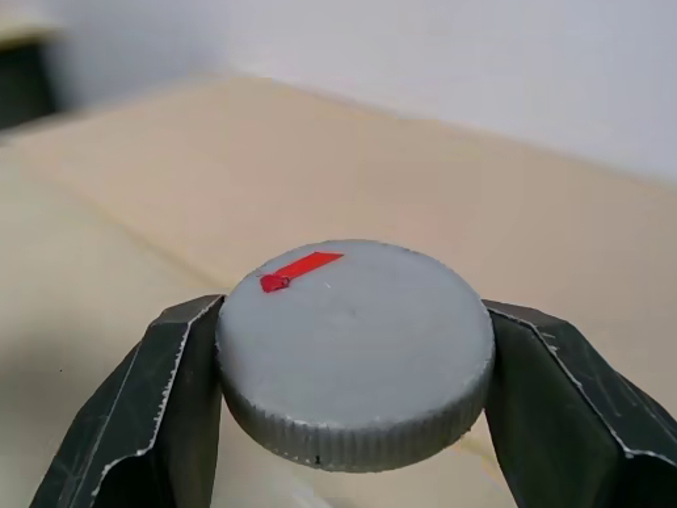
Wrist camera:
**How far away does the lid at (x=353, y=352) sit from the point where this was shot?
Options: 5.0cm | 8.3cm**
8.3cm

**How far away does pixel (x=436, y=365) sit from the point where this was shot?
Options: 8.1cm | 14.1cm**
8.1cm

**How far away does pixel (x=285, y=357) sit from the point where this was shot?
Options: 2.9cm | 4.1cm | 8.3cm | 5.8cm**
8.3cm

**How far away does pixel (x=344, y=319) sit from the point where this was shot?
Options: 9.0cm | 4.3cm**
9.0cm

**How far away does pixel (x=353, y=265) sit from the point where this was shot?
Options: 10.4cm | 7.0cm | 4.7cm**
10.4cm

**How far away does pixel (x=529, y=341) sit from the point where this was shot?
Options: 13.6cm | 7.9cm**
7.9cm

